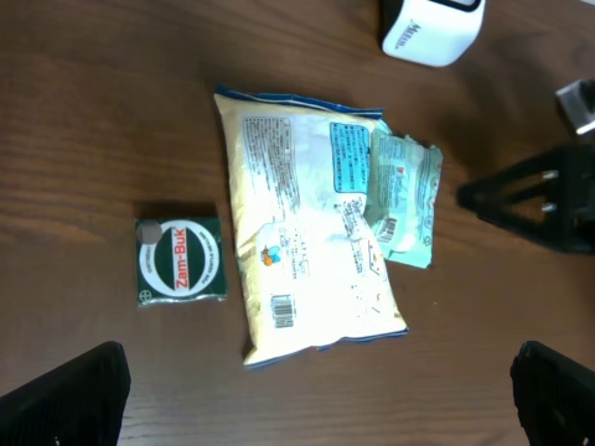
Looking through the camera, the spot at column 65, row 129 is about 31.2 cm away.
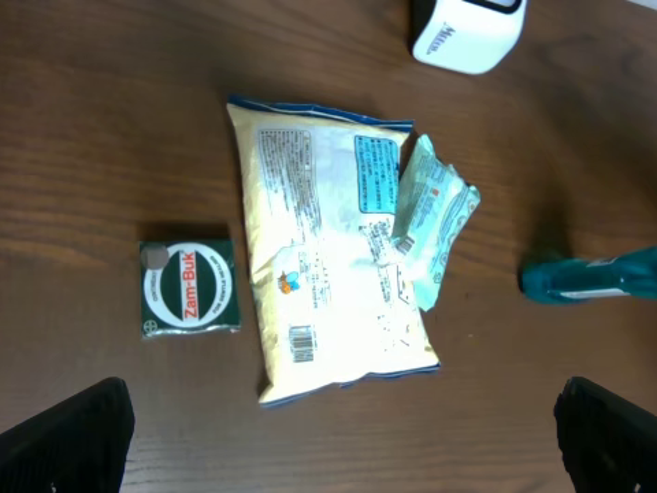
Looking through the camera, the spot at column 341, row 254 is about 30.4 cm away.
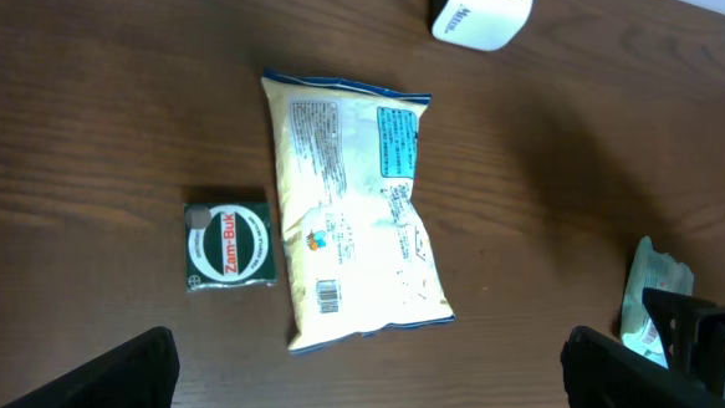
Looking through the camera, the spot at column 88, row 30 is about 31.1 cm away.
